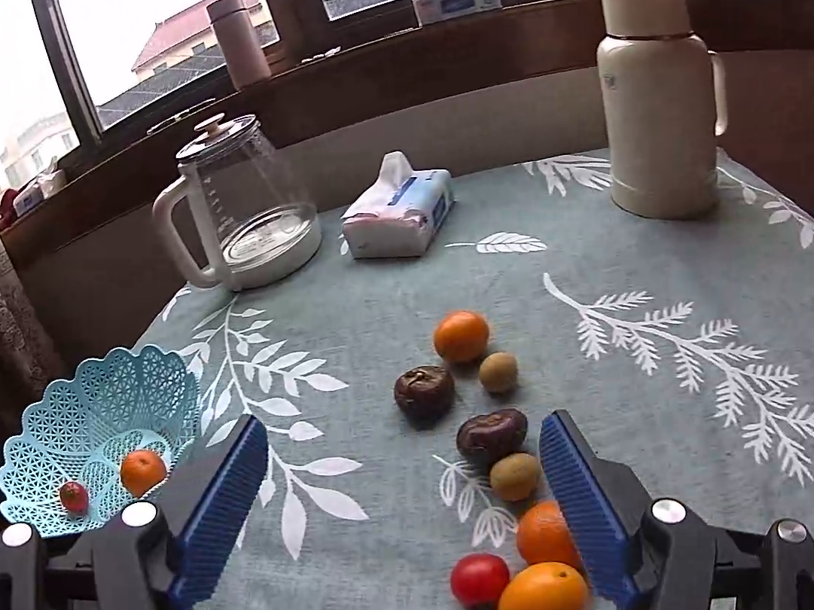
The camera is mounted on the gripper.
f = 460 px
What depth direction, closer to the camera or farther from it, takes the brown-green round fruit near 514,475 to the small orange near 460,339?
farther

Is a gripper opening of 0.07 metres too small to fit around the small orange near 460,339?
nope

which way does the small orange near 460,339 move in the image to get to the brown-green round fruit near 514,475, up or down?
down

